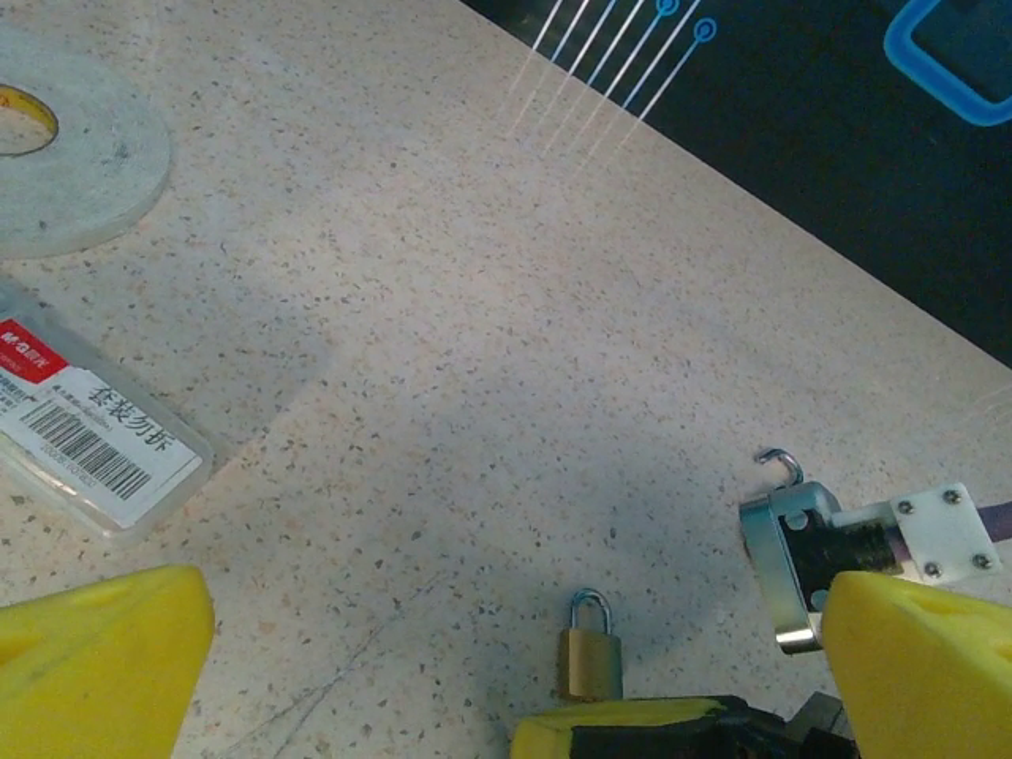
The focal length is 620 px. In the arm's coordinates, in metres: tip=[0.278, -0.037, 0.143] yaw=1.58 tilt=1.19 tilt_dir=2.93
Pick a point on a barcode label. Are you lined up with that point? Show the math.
Barcode label: pixel (87, 445)
Where the gripper would land if lowered vertically: (303, 725)
Gap right in the image ≈ -0.083 m
Gap up in the image ≈ 0.066 m
Image right, in the arm's axes = (cos(yaw), sin(yaw)) = (cos(1.58), sin(1.58)) = (-0.009, 1.000)
Image up, in the arm's axes = (-sin(yaw), cos(yaw)) = (-1.000, -0.009)
Move = gap right × image right + gap up × image up = -0.083 × (-0.009, 1.000) + 0.066 × (-1.000, -0.009) = (-0.065, -0.084) m
Goal = tip + move = (0.278, -0.037) + (-0.065, -0.084) = (0.213, -0.121) m
Distance to move = √((-0.065)² + (-0.084)²) = 0.106 m
Lined up (within 0.02 m)? 0.106 ≥ 0.02, so no
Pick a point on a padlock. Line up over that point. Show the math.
Padlock: pixel (589, 655)
Where the gripper would land if lowered vertically: (303, 725)
Gap right in the image ≈ 0.099 m
Gap up in the image ≈ 0.031 m
Image right, in the arm's axes = (cos(yaw), sin(yaw)) = (cos(1.58), sin(1.58)) = (-0.009, 1.000)
Image up, in the arm's axes = (-sin(yaw), cos(yaw)) = (-1.000, -0.009)
Move = gap right × image right + gap up × image up = 0.099 × (-0.009, 1.000) + 0.031 × (-1.000, -0.009) = (-0.032, 0.099) m
Goal = tip + move = (0.278, -0.037) + (-0.032, 0.099) = (0.246, 0.062) m
Distance to move = √((-0.032)² + 0.099²) = 0.104 m
Lined up to begin with (within 0.02 m)? 0.104 ≥ 0.02, so no
